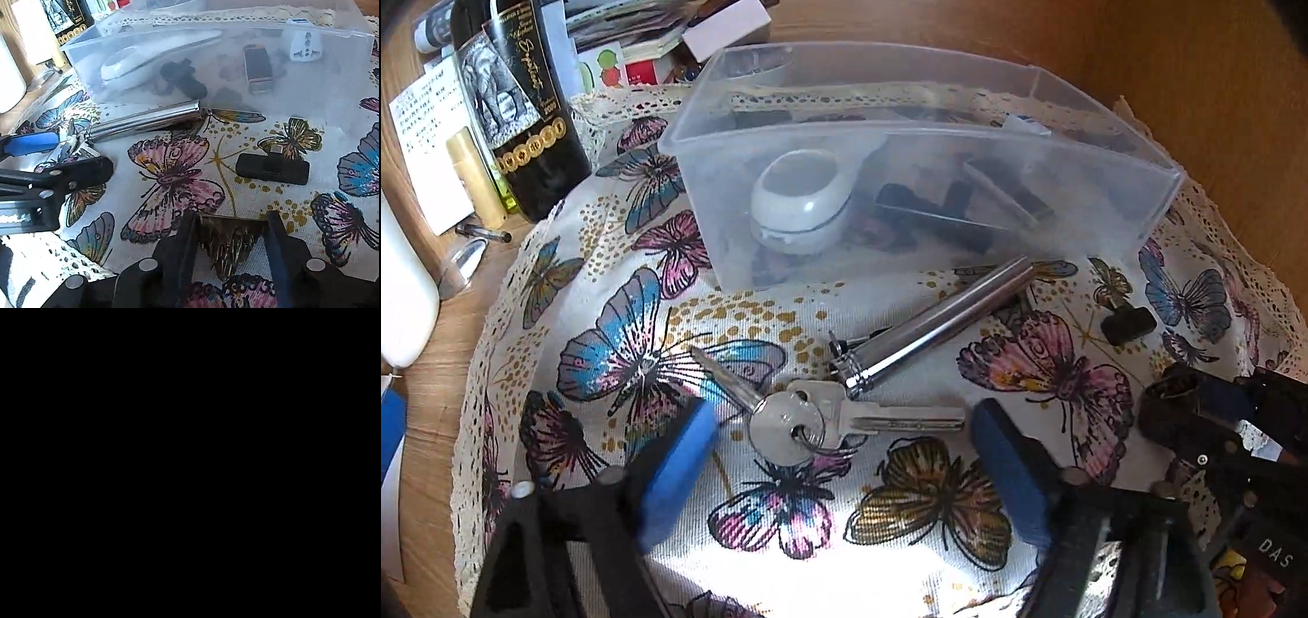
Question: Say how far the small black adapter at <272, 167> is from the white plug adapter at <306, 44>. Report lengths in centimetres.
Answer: 7.5

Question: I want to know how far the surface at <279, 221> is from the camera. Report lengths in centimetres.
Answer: 10.1

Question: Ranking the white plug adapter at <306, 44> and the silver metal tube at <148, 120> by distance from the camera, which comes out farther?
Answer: silver metal tube

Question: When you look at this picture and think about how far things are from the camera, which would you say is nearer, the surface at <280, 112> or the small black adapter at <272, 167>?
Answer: small black adapter at <272, 167>

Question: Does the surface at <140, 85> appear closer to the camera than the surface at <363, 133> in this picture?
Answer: No

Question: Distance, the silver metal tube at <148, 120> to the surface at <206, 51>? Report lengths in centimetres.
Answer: 6.9

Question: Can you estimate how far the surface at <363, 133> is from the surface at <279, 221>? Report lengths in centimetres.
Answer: 10.0

